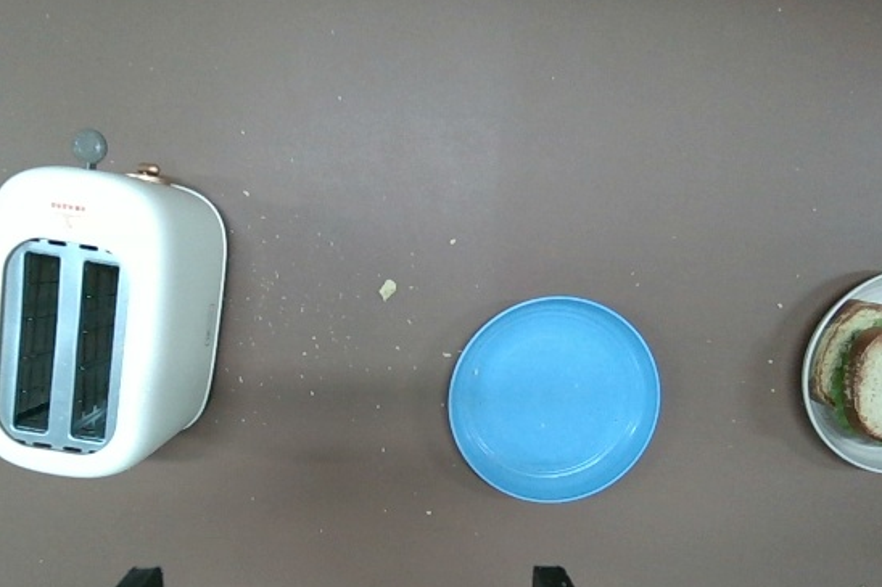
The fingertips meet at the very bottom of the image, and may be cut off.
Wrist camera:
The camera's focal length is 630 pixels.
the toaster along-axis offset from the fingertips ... 31 cm
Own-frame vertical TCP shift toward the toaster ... Up
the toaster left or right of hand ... Left
